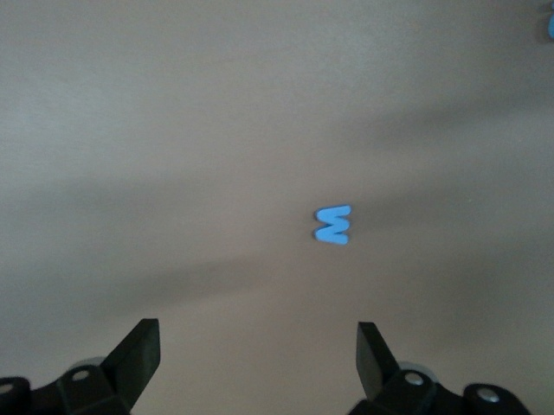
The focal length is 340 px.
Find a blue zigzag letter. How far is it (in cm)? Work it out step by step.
Position in the image: (330, 215)
Edge pixels: (331, 242), (334, 207)
Apparent size = √((334 − 331)² + (242 − 207)²) = 35 px
Real size ≈ 3.5 cm
Distance from the camera = focal length × real size / apparent size = 340 × 3.5 / 35 = 34.0 cm
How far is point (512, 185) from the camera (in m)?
0.330
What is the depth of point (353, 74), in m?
0.293
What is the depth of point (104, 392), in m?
0.093
